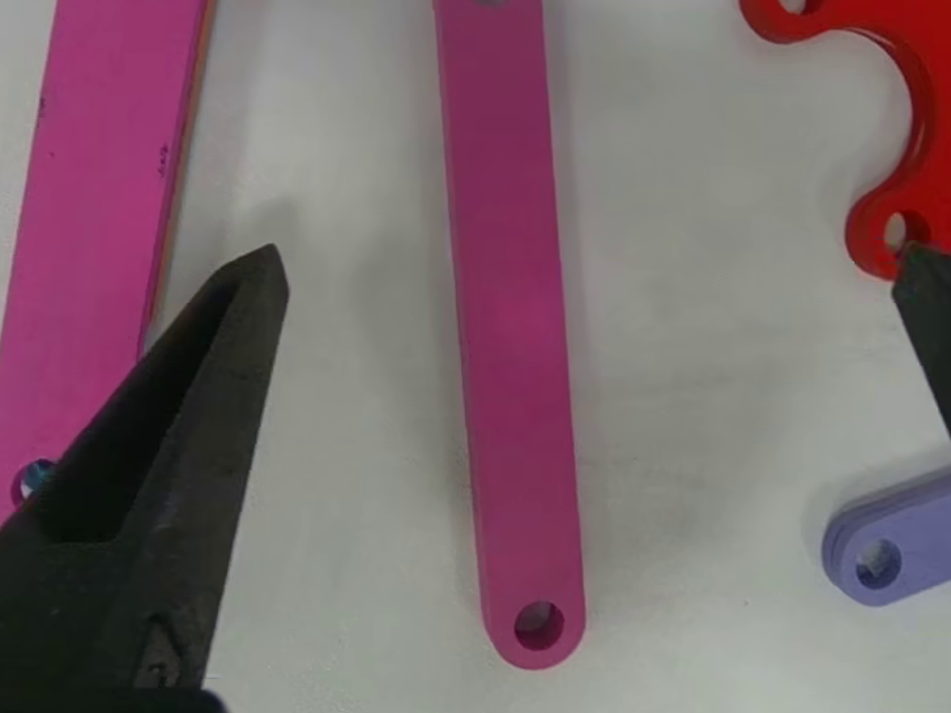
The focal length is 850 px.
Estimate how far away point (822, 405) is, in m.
0.17
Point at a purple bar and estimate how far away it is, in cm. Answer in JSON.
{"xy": [908, 543], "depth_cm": 16.6}
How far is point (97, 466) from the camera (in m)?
0.08
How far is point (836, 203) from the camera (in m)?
0.17
